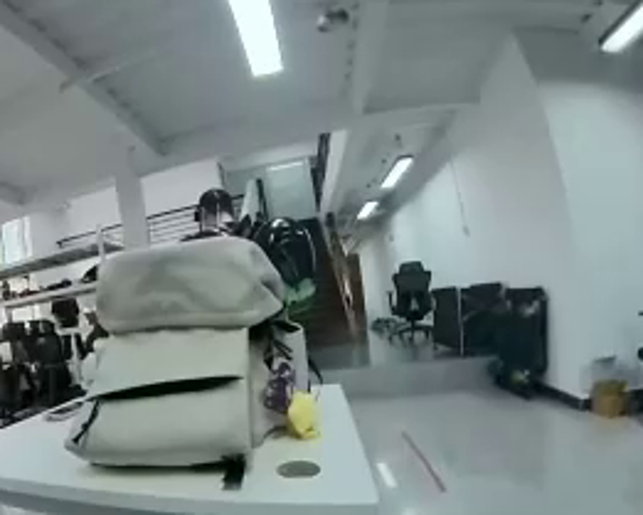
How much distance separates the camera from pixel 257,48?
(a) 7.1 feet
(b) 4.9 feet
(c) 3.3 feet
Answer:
a
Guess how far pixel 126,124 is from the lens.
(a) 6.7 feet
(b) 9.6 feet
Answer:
b
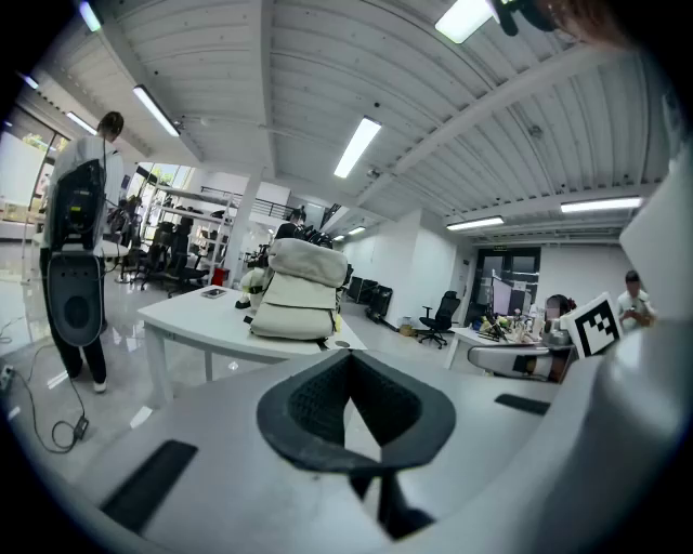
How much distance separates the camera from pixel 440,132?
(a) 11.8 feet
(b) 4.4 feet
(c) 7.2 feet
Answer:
b
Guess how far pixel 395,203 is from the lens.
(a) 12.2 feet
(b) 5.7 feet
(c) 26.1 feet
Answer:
a
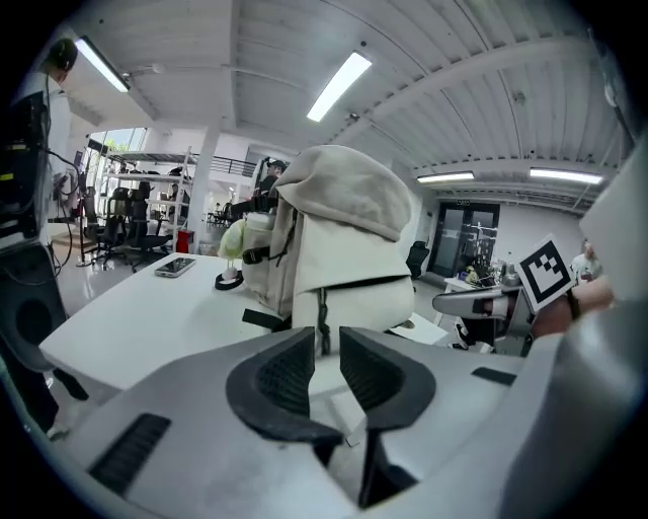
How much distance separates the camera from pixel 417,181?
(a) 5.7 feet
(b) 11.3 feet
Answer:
b
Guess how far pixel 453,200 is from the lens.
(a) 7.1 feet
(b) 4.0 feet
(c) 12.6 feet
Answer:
c
